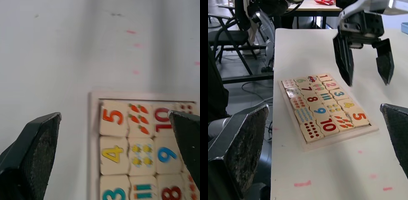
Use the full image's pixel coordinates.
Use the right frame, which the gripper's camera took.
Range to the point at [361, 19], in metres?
Around 0.227 m.
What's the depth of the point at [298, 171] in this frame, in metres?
Close to 0.205 m.
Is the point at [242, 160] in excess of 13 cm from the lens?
Nope
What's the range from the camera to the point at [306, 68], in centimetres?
About 42.9 cm from the camera.
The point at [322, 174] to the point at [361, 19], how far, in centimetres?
It's about 21.8 cm.
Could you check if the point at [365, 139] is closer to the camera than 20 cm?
Nope
